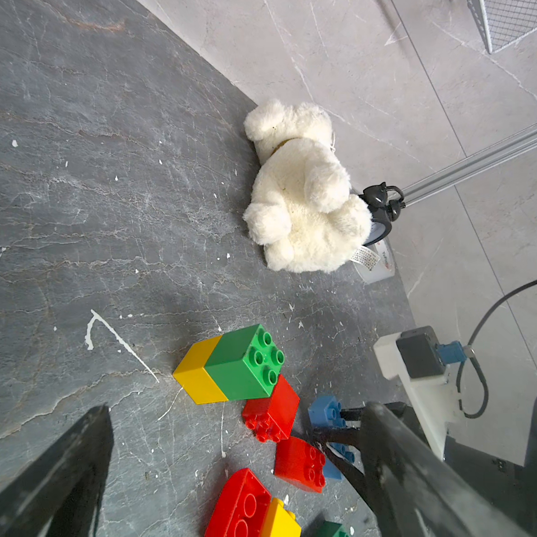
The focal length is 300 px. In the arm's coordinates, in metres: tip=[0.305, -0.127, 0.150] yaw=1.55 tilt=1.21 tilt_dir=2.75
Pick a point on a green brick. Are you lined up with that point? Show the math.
Green brick: at (244, 364)
Spot straight below the gripper: (74, 446)
Offset right in the picture ≈ 0.065 m
Offset up in the picture ≈ 0.041 m
Picture right, in the arm's axes = (cos(yaw), sin(yaw)) = (cos(1.55), sin(1.55)) = (0.021, 1.000)
Picture up, in the arm's axes = (-sin(yaw), cos(yaw)) = (-1.000, 0.021)
Move = offset right × picture right + offset up × picture up = 0.065 × (0.021, 1.000) + 0.041 × (-1.000, 0.021) = (-0.040, 0.066) m
Goal = tip + move = (0.305, -0.127) + (-0.040, 0.066) = (0.265, -0.061) m
Distance to move = √((-0.040)² + 0.066²) = 0.077 m
Lined up (within 0.02 m)? 0.077 ≥ 0.02, so no
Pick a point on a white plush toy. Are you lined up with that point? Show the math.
White plush toy: at (307, 218)
Spot straight below the gripper: (74, 446)
Offset right in the picture ≈ 0.178 m
Offset up in the picture ≈ 0.221 m
Picture right, in the arm's axes = (cos(yaw), sin(yaw)) = (cos(1.55), sin(1.55)) = (0.021, 1.000)
Picture up, in the arm's axes = (-sin(yaw), cos(yaw)) = (-1.000, 0.021)
Move = offset right × picture right + offset up × picture up = 0.178 × (0.021, 1.000) + 0.221 × (-1.000, 0.021) = (-0.217, 0.183) m
Goal = tip + move = (0.305, -0.127) + (-0.217, 0.183) = (0.088, 0.056) m
Distance to move = √((-0.217)² + 0.183²) = 0.284 m
Lined up (within 0.02 m)? 0.284 ≥ 0.02, so no
